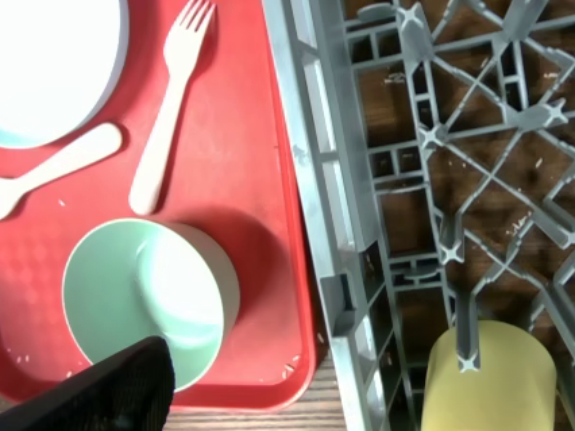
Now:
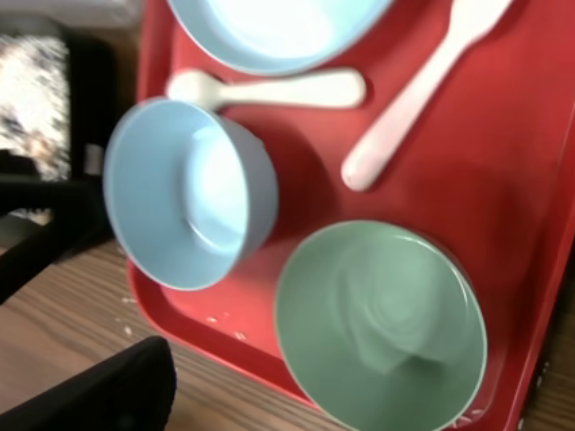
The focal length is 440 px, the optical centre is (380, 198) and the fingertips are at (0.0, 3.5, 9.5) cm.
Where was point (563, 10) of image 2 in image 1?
[242, 35]
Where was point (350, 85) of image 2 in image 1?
[111, 135]
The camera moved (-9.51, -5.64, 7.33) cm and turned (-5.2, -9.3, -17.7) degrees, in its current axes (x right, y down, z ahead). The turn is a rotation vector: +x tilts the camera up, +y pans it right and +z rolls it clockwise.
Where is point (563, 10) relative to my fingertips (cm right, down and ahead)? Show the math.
In image 1: (242, 35)
Lens distortion: small
Without the rotation = (242, 35) rotated by (5.2, 9.3, 17.7) degrees = (374, -31)
Disparity in x = 374 - 563 = -189 px
Pixels from centre = 374 - 380 = -6 px
Depth = (focal length * move right - pixels from centre * move ahead) / disparity = (440 * (-9.51) - (-6) * 7.33) / (-189) = (-4184.4 - (-43.98)) / (-189) = -4140.42 / (-189) = 21.9 cm
Right of the camera: about 9.2 cm
Down from the camera: about -9.5 cm
From the fingertips = (right, down, depth) - fingertips = (9.2, -9.5, 21.9) - (0.0, 3.5, 9.5) = (9.2, -13.0, 12.4) cm
If I closed now, would that point be between the fingertips? no
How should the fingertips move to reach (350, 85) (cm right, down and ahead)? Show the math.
In image 1: (111, 135)
Lens distortion: small
Without the rotation = (111, 135) rotated by (5.2, 9.3, 17.7) degrees = (230, 36)
Disparity in x = 230 - 350 = -120 px
Pixels from centre = 230 - 380 = -150 px
Depth = (focal length * move right - pixels from centre * move ahead) / disparity = (440 * (-9.51) - (-150) * 7.33) / (-120) = (-4184.4 - (-1099.5)) / (-120) = -3084.9 / (-120) = 25.7 cm
Right of the camera = (x - centre x) * depth / focal length = (350 - 380) * 25.7 / 440 = -1.8 cm
Down from the camera = (y - centre y) * depth / focal length = (85 - 198) * 25.7 / 440 = -6.6 cm
From the fingertips = (right, down, depth) - fingertips = (-1.8, -6.6, 25.7) - (0.0, 3.5, 9.5) = (-1.8, -10.1, 16.2) cm
If I closed now, would that point be between the fingertips? no
